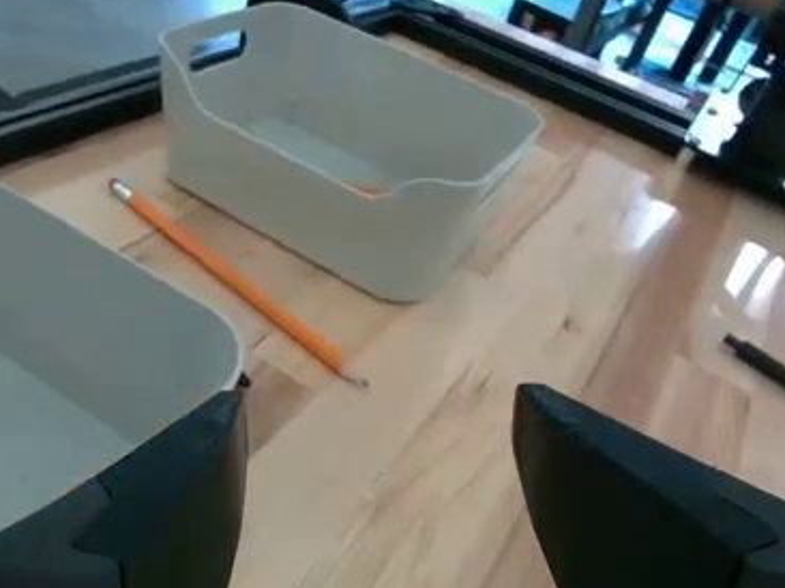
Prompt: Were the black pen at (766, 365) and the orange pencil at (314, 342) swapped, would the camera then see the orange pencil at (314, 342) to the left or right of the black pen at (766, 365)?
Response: Right

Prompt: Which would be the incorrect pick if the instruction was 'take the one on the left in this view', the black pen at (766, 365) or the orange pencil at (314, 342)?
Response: The black pen

